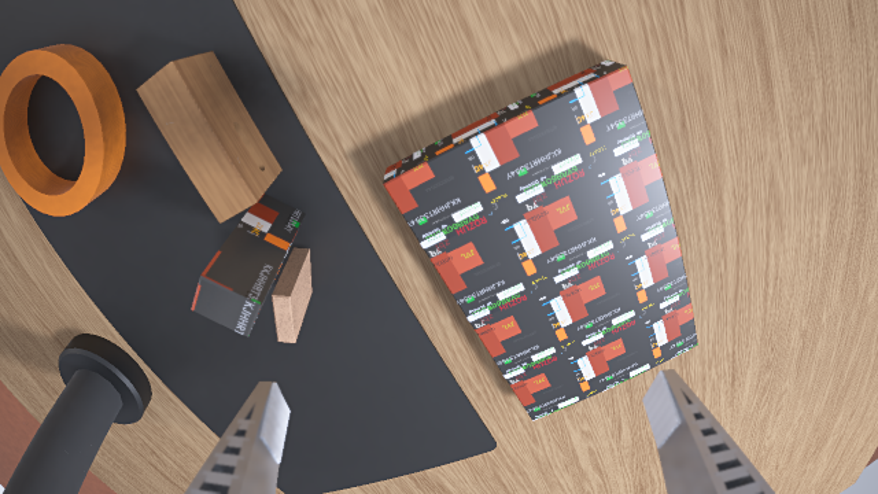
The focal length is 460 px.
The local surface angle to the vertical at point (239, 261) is 0 deg.
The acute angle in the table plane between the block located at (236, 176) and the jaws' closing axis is 65 deg.
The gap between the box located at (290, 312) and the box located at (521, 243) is 2.5 in.
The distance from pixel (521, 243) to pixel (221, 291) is 5.9 in.
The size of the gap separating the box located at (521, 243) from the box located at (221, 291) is 2.1 in.
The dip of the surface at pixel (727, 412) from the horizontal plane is 0 deg.
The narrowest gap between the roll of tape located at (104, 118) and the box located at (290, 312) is 4.8 in.
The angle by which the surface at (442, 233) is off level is 0 deg.
